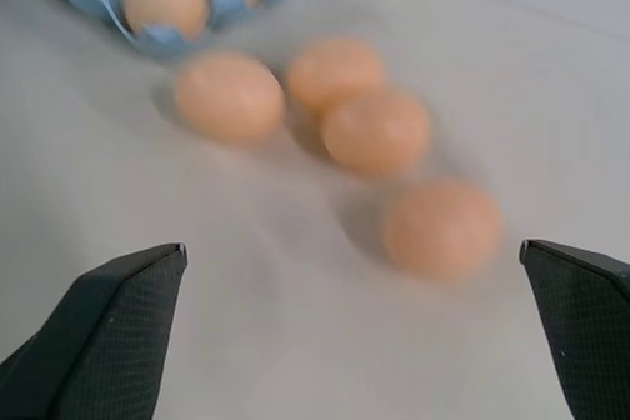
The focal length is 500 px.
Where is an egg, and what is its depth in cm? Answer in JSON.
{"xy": [229, 95], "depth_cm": 23.1}
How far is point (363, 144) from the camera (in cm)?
23.2
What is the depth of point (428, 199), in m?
0.217
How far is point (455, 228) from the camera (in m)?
0.210
